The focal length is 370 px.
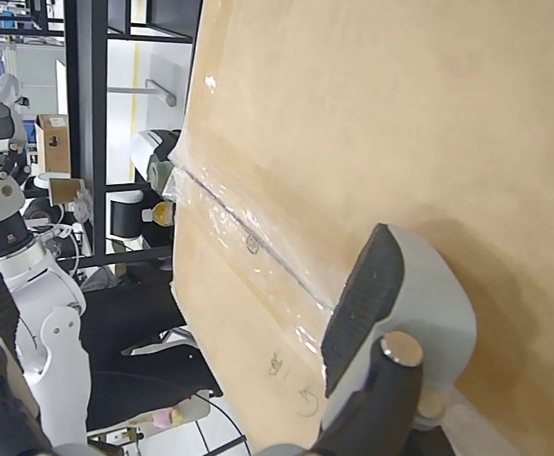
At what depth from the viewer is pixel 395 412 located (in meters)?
0.07

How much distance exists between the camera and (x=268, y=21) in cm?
16.0

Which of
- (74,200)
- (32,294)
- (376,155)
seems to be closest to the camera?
(376,155)

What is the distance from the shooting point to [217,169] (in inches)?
8.09

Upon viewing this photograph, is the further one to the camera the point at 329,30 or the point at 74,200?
the point at 74,200

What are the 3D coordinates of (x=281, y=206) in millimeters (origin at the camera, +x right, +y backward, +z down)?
(1, -174, -8)

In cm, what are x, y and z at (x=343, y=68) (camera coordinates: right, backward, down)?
(2.4, -13.8, -5.6)

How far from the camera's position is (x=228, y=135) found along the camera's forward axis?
0.20m

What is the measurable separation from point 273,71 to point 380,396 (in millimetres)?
135

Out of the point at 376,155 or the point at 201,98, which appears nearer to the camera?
the point at 376,155

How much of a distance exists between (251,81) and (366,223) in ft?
0.28

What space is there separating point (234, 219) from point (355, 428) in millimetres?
141

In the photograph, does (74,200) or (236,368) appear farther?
(74,200)

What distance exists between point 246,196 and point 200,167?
4.3 centimetres

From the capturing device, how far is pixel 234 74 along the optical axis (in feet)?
0.60

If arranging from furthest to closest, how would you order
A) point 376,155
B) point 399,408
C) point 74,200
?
point 74,200 > point 376,155 > point 399,408

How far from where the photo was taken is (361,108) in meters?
0.14

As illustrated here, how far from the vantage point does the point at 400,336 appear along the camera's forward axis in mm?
76

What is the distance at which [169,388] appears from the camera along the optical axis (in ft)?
3.06

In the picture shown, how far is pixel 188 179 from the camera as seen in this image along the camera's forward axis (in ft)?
0.75

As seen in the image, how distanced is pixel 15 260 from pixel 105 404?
581mm

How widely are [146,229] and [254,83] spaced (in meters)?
1.27

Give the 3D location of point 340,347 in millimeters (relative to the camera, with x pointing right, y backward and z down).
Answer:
(14, -93, 28)
